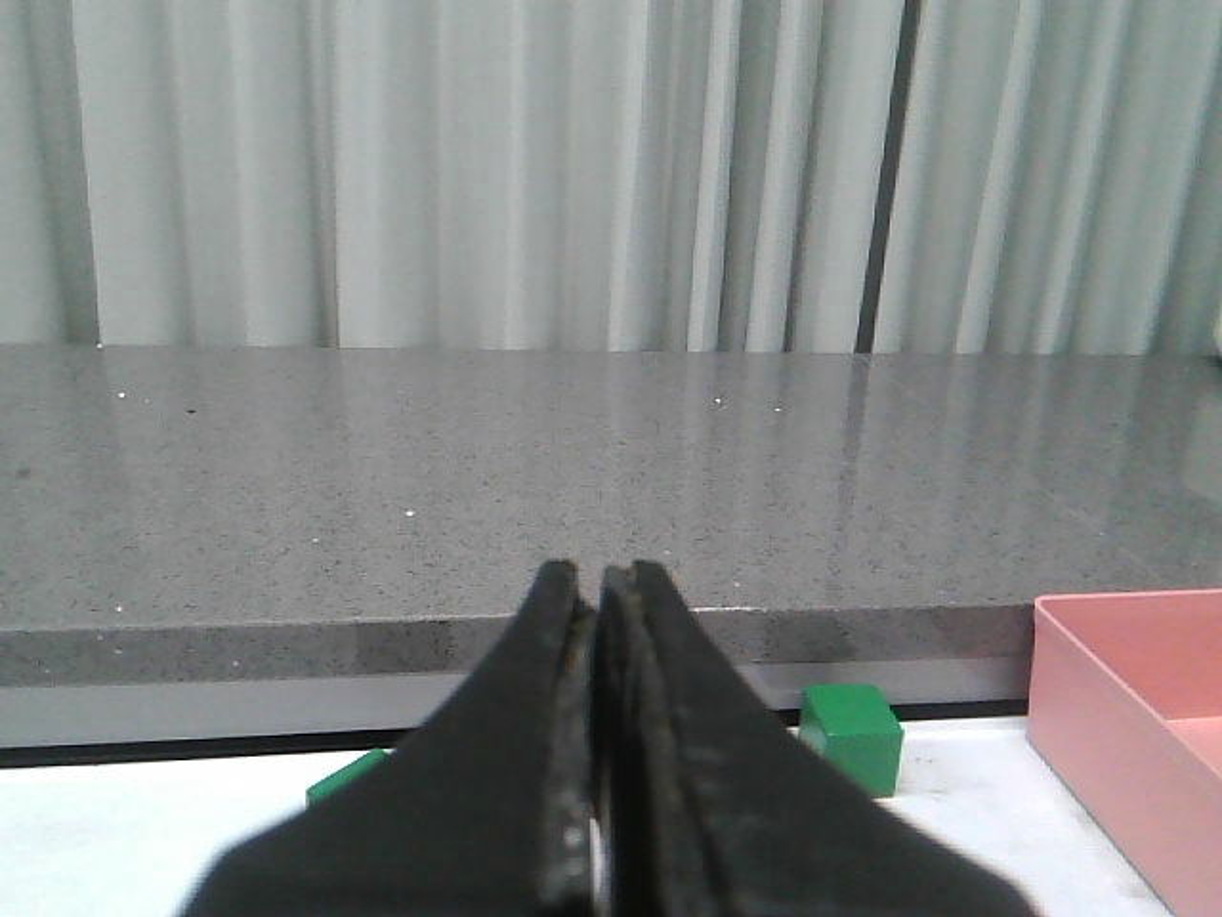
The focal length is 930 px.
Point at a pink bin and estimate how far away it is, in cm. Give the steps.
Location: (1110, 692)
Edges: (1125, 595), (1125, 854)
Size in pixels = 854 − 595 = 259 px
Physical size ≈ 16.4 cm
Depth = focal length × physical size ÷ size in pixels = 930 × 16.4 ÷ 259 = 58.9 cm
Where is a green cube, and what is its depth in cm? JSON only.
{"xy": [850, 725], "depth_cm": 57.4}
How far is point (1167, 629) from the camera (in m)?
0.63
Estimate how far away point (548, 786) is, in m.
0.07
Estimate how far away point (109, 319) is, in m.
1.14
